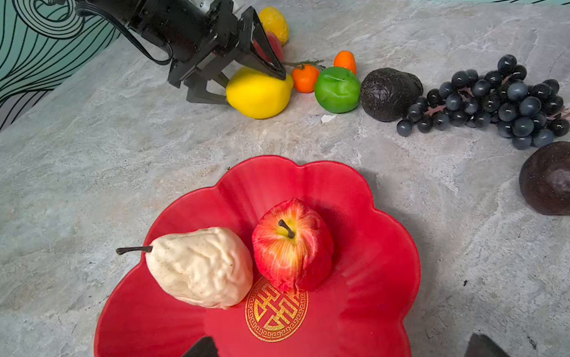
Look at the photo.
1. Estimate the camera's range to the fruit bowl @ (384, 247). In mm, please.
around 222 mm
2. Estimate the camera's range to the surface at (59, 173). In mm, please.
around 478 mm
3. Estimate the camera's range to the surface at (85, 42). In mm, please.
around 714 mm
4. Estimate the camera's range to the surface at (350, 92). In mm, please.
around 348 mm
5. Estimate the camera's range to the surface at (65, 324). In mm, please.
around 325 mm
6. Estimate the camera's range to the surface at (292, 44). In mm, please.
around 510 mm
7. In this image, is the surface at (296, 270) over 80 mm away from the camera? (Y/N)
Y
